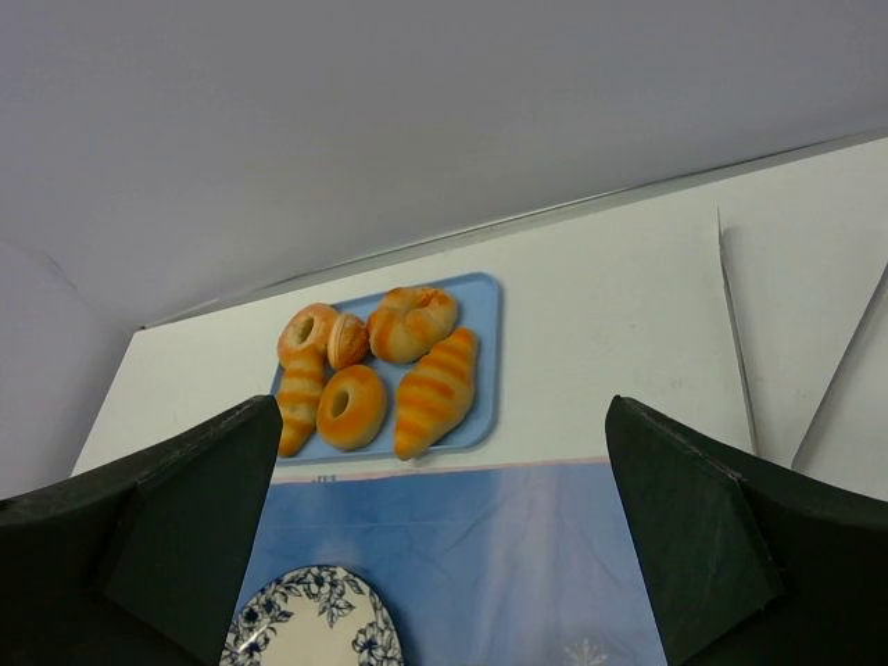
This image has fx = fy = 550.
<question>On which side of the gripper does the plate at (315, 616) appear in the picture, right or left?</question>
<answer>left</answer>
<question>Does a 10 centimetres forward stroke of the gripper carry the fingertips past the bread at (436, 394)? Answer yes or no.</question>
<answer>no</answer>
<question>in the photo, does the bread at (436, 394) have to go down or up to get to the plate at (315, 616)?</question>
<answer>down</answer>
